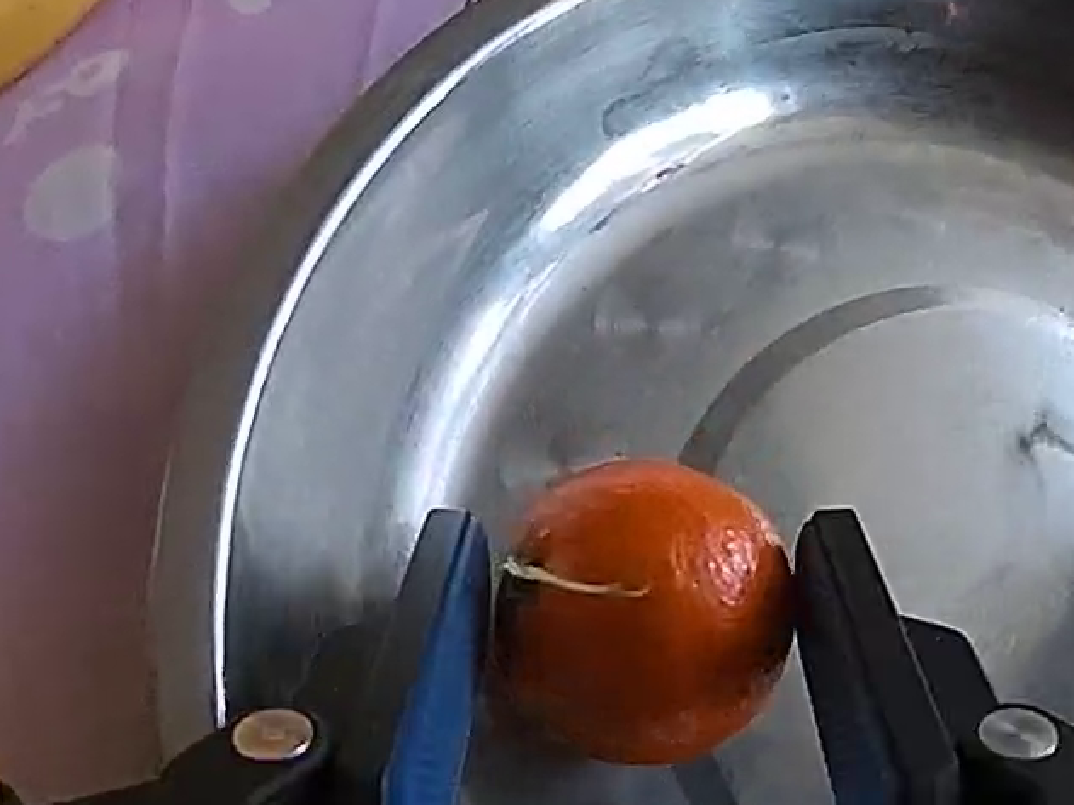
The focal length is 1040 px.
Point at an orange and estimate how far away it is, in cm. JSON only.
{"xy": [644, 611], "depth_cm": 10.3}
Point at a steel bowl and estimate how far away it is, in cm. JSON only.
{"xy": [981, 58], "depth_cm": 18.8}
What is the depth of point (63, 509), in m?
0.133
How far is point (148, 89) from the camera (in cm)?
17.0
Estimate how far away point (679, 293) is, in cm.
16.8
